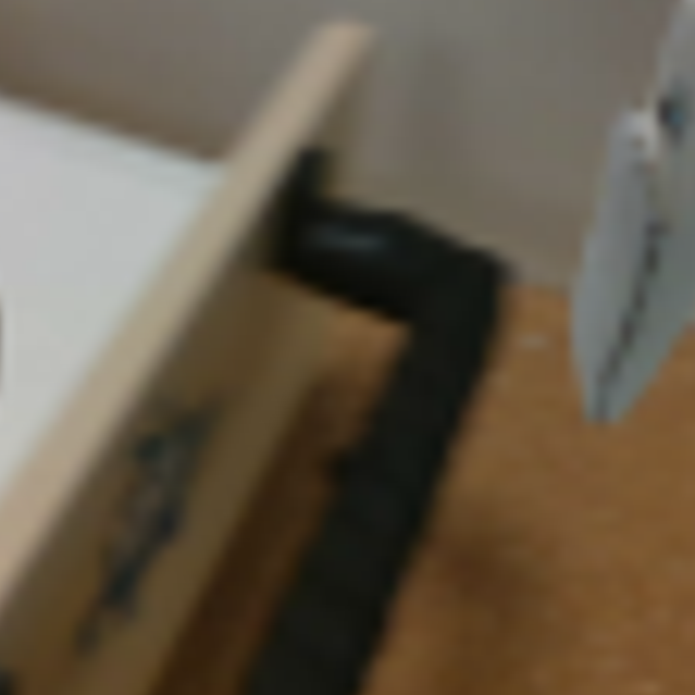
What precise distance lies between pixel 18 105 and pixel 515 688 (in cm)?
38.0

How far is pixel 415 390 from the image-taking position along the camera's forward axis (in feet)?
1.200

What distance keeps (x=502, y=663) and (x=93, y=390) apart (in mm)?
229

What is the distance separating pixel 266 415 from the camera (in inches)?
19.29

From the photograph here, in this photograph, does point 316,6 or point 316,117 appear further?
point 316,6

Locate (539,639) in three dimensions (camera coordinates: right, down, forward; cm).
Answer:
(7.3, 11.1, 50.1)

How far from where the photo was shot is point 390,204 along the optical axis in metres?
0.629

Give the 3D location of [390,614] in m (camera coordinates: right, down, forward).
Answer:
(0.011, 0.067, 0.326)

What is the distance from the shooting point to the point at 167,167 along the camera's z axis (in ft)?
1.787

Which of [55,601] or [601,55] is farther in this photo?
[601,55]

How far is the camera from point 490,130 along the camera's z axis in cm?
58.0

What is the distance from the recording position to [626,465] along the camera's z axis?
0.561 m

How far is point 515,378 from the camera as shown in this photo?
1.932ft

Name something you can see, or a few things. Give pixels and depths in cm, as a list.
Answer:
- handle (341, 577): 32.3 cm

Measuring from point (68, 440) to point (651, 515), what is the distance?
0.300m

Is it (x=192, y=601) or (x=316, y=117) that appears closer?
(x=316, y=117)

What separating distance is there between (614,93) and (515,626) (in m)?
0.223

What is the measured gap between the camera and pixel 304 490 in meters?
0.539
